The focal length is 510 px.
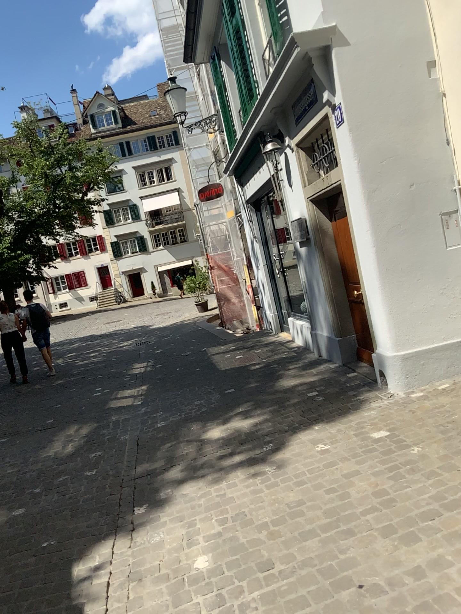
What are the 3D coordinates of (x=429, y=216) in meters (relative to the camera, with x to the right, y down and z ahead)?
(1.65, -0.74, 4.25)

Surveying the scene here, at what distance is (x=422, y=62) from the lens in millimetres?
4160

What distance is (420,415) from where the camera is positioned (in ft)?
12.2

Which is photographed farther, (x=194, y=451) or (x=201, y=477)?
(x=194, y=451)

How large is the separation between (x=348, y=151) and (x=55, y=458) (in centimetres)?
379

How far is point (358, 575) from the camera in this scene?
7.00ft

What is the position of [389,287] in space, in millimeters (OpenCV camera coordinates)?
(1318, -146, 4266)

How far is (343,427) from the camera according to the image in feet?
12.5

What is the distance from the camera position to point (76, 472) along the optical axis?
4.28 meters

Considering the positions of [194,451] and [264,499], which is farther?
[194,451]

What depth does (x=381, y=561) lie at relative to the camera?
2182 millimetres

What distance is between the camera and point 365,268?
14.2ft

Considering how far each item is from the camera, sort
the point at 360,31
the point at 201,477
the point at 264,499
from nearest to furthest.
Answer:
the point at 264,499 → the point at 201,477 → the point at 360,31

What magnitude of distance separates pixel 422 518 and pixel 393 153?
291 cm

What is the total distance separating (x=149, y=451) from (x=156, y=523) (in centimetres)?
137

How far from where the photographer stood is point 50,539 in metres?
3.18

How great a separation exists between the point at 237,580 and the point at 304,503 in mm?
647

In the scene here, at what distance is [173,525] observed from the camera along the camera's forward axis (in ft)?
9.84

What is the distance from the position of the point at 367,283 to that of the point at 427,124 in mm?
1379

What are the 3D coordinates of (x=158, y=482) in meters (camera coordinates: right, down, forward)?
(-0.53, 1.29, 3.70)

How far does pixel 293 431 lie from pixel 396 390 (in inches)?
40.1

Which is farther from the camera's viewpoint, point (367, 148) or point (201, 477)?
point (367, 148)

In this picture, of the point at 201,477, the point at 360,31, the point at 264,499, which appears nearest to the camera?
the point at 264,499
